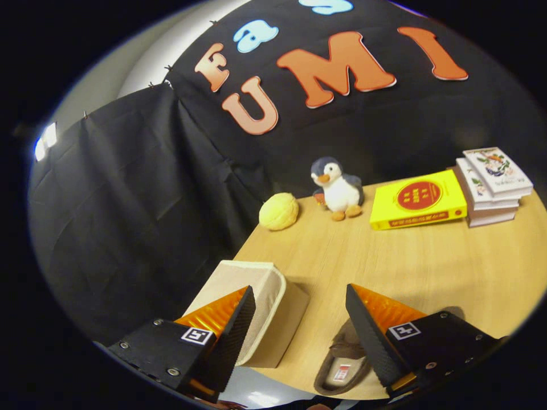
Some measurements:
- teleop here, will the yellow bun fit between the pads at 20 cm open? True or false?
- True.
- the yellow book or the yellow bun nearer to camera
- The yellow book.
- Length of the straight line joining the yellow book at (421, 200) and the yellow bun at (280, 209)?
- Approx. 48.5 cm.
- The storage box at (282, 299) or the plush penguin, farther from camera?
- The plush penguin.
